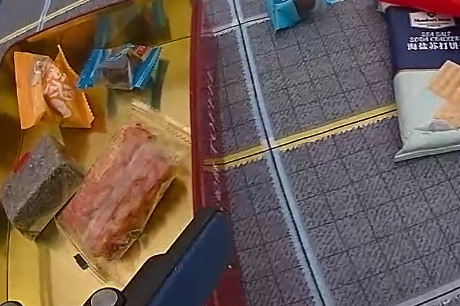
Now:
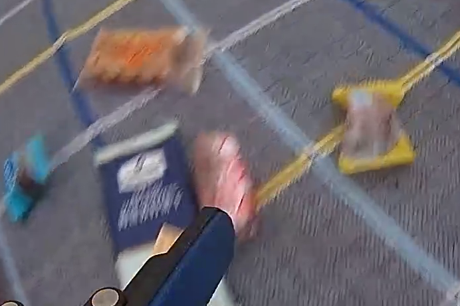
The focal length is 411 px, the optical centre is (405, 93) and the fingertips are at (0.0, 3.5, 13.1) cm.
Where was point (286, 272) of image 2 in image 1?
out of view
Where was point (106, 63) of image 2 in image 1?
out of view
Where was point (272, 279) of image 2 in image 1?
out of view
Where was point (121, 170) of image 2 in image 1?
[412, 15]
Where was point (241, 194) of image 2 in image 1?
out of view
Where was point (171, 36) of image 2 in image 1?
out of view
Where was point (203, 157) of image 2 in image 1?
out of view
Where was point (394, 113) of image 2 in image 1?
out of view
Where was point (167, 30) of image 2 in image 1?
out of view
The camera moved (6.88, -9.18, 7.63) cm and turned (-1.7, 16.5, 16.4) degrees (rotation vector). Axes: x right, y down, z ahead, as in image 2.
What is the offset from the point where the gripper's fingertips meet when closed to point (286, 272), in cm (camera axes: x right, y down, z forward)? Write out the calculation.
Same point in image 1: out of view, so can't triangulate
Estimated depth ≈ 18.4 cm
Right of the camera ≈ -6.0 cm
Down from the camera ≈ 8.9 cm
From the fingertips = (right, down, depth) - fingertips = (-6.0, 8.9, 18.4) - (0.0, 3.5, 13.1) = (-6.0, 5.4, 5.3) cm
Between the fingers? no
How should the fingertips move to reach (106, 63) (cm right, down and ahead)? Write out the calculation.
Same point in image 1: out of view, so can't triangulate
Estimated depth ≈ 22.3 cm
Right of the camera ≈ -20.3 cm
Down from the camera ≈ -2.0 cm
From the fingertips = (right, down, depth) - fingertips = (-20.3, -2.0, 22.3) - (0.0, 3.5, 13.1) = (-20.3, -5.5, 9.2) cm
Between the fingers? no
